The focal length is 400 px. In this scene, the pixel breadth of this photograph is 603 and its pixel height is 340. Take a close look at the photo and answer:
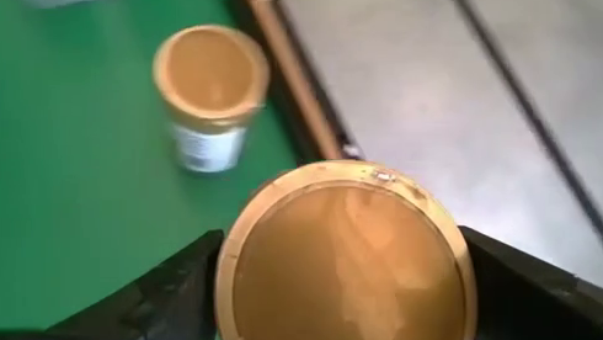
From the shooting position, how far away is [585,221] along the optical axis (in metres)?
1.458

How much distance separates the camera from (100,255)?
27.7 centimetres

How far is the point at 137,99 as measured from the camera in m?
0.319

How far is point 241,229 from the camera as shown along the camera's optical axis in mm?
88

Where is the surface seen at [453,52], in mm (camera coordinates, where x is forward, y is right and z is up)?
(1541, 581, 449)

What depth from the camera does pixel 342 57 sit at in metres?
1.407

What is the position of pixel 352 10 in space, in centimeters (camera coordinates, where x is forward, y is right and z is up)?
(147.9, 18.7, 58.5)

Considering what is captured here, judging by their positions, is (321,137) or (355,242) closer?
(355,242)

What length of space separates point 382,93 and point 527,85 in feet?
2.102

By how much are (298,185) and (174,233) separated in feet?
0.752

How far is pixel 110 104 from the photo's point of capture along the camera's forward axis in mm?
312

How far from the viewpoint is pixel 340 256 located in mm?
89

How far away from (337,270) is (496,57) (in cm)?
174.7

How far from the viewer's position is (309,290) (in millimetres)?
88

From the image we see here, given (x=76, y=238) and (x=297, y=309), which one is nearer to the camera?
(x=297, y=309)

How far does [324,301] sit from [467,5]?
71.69 inches
